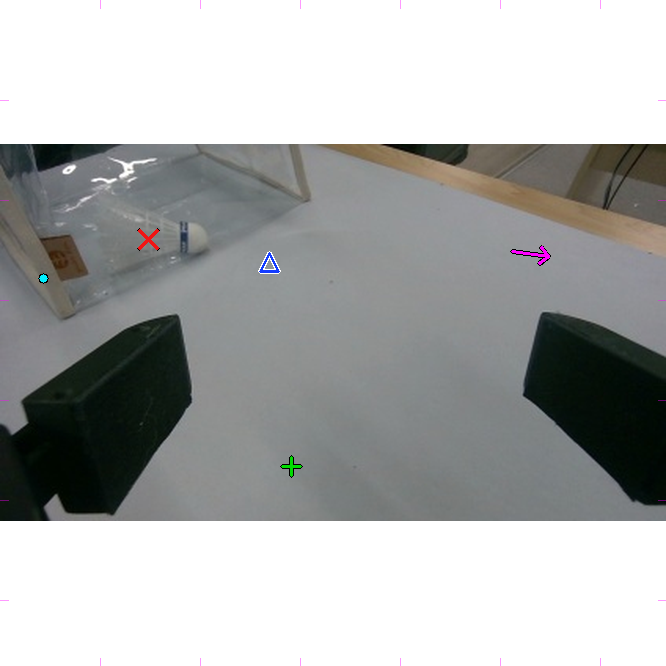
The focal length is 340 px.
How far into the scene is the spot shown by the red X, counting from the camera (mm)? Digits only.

278

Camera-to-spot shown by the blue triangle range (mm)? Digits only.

293

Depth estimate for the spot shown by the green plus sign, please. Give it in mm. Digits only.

178

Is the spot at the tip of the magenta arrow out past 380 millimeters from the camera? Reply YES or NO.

NO

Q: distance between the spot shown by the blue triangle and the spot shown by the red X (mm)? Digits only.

99

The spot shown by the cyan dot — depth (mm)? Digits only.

232

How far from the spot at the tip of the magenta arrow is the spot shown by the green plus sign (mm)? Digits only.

269

